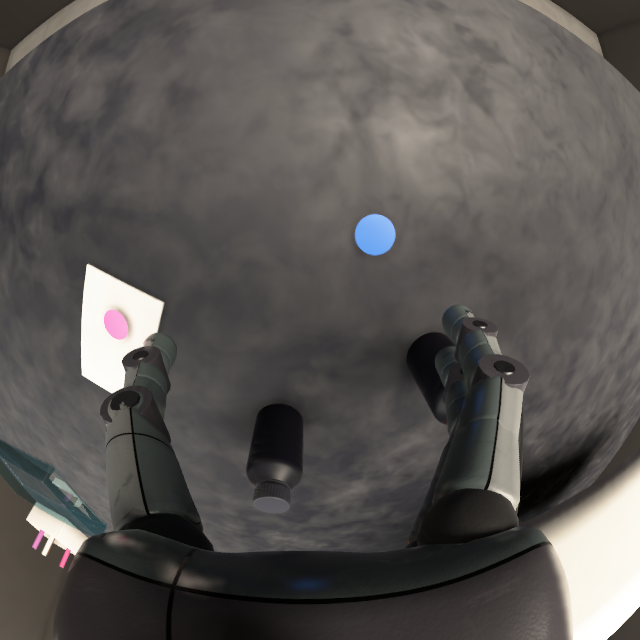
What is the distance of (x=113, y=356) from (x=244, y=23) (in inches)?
10.95

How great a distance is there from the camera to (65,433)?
0.796 feet

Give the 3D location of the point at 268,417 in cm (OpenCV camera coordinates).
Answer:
(-3.9, 7.4, 20.1)

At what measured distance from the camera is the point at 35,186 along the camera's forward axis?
0.427 feet

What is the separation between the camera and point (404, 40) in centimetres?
11.2

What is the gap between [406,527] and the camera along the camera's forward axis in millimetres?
334

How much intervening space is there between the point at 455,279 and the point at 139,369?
196 millimetres

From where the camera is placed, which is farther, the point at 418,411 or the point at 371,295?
the point at 418,411

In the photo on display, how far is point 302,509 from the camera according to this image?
29.1cm

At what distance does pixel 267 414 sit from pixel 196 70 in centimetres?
25.6

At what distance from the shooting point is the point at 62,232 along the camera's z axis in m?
0.151

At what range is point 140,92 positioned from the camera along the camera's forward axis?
0.118m

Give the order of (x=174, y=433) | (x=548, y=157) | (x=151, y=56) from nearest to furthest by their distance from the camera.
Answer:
(x=151, y=56) < (x=548, y=157) < (x=174, y=433)

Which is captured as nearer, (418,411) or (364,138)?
(364,138)

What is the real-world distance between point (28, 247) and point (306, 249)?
0.875ft

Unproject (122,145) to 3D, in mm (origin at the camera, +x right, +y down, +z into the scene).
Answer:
(-138, -122, 133)

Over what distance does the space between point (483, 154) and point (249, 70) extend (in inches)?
6.52

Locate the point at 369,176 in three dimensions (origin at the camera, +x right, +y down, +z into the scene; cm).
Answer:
(3.1, -8.8, 15.4)

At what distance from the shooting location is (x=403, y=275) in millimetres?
180

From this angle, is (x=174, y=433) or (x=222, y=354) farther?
(x=174, y=433)

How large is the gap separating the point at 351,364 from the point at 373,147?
152mm

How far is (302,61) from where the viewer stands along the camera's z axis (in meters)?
0.121

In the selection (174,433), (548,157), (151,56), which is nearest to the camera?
(151,56)
